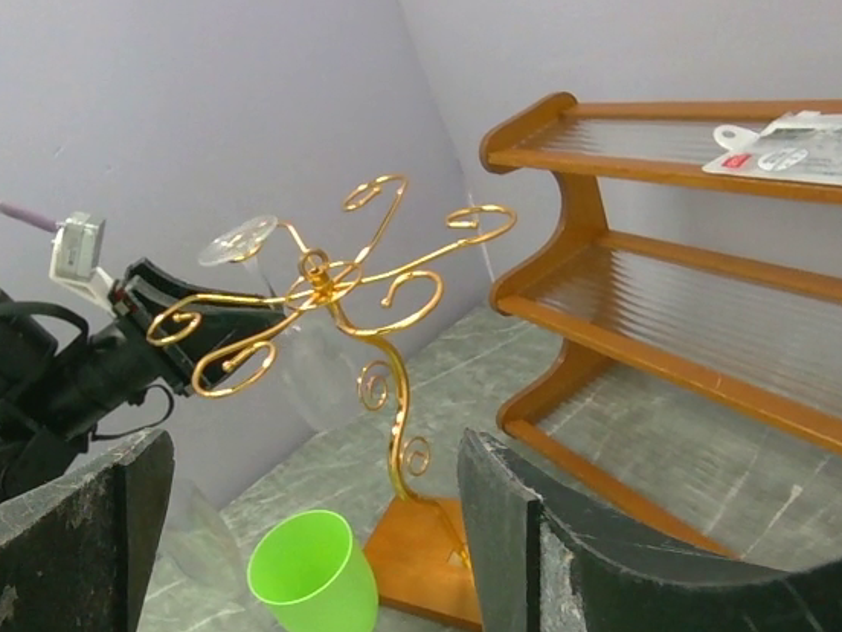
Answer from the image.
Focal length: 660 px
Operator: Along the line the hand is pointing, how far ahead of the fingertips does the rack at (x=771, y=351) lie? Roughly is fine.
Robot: about 22cm
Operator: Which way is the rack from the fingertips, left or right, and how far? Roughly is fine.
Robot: 31cm to the right
